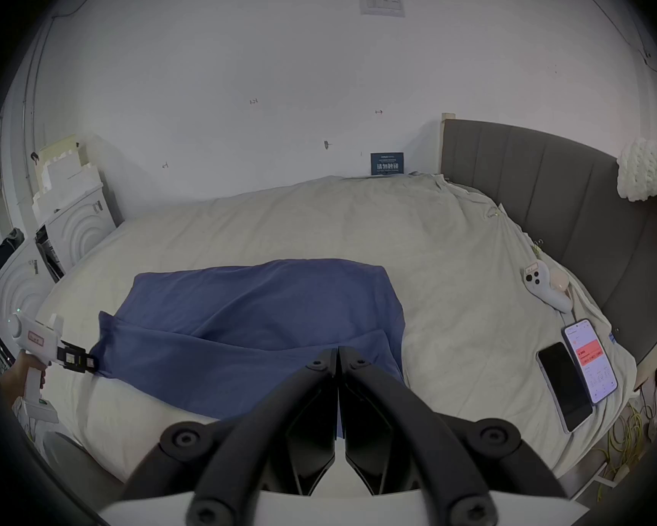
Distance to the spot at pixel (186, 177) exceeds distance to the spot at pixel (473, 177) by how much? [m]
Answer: 0.389m
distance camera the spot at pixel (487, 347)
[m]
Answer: 0.252m
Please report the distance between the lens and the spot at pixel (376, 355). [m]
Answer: 0.280m
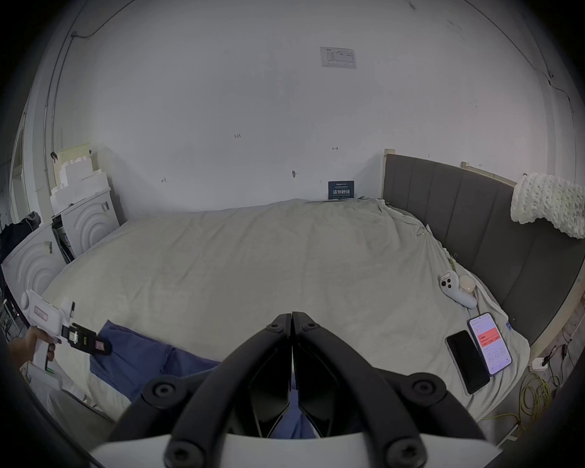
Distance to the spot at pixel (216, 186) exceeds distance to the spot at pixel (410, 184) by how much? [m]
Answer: 0.431m
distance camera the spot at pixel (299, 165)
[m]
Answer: 1.111m
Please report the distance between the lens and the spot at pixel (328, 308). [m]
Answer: 0.400m
